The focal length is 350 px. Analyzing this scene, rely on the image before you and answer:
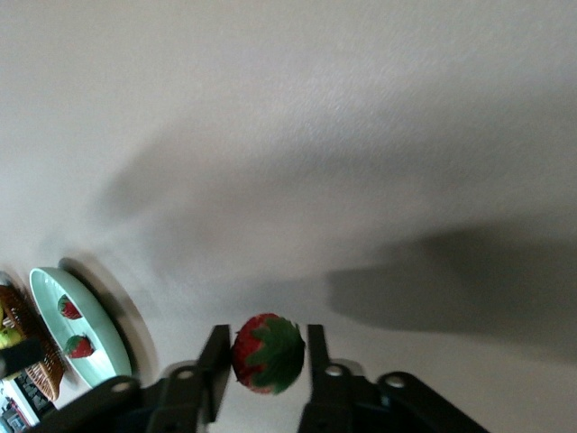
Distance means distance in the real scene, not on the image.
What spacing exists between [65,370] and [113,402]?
660mm

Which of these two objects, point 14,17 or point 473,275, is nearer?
point 473,275

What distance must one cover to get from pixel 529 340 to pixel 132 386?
141 millimetres

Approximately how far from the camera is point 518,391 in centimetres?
13.9

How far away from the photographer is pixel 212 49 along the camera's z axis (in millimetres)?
169

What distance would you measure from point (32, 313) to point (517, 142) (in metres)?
0.774

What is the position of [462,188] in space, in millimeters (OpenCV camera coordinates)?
(62, -10, 124)

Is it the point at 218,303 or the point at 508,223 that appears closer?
the point at 508,223

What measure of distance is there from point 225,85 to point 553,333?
0.566 feet

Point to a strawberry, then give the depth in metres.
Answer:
(266,354), 0.136 metres

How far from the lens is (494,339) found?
13.7 cm

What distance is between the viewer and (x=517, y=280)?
0.124 meters

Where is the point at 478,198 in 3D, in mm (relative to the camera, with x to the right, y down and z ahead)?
(66, -7, 122)

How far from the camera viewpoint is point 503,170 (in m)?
0.115

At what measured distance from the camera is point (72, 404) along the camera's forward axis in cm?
10.1

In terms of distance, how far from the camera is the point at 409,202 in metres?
0.138

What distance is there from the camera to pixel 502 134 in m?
0.111
